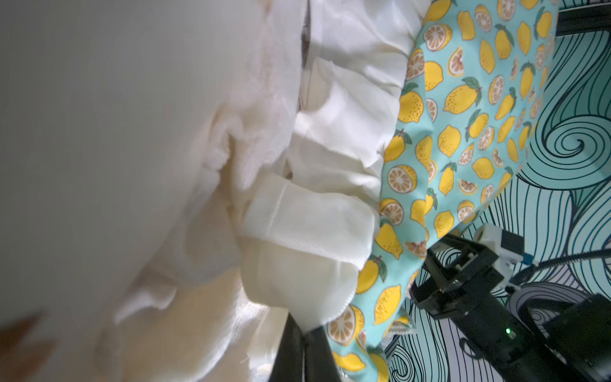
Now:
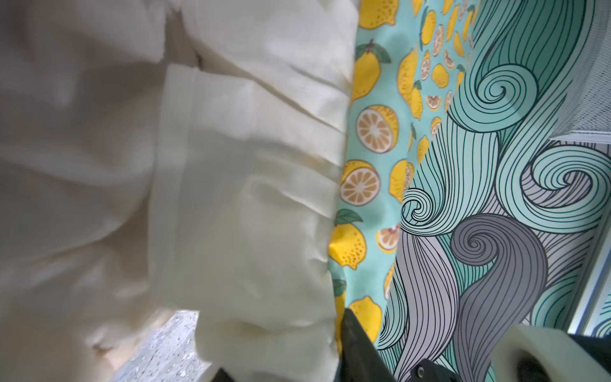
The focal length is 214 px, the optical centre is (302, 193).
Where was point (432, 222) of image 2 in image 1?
hidden
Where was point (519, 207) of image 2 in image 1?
[599, 282]
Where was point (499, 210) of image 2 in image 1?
[572, 282]
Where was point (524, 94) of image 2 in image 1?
[608, 149]
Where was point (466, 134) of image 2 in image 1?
[529, 188]
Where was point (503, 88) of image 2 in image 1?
[580, 141]
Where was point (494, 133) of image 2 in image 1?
[566, 191]
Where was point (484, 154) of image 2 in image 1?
[553, 214]
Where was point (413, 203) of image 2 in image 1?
hidden
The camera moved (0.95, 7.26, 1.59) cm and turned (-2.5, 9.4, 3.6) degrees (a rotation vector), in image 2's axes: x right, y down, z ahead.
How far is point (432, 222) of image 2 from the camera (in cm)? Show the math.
Match in image 1: hidden, so can't triangulate
Estimated depth ~ 54.2 cm
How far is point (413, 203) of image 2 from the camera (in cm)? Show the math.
Match in image 1: hidden, so can't triangulate
Estimated depth ~ 56.5 cm
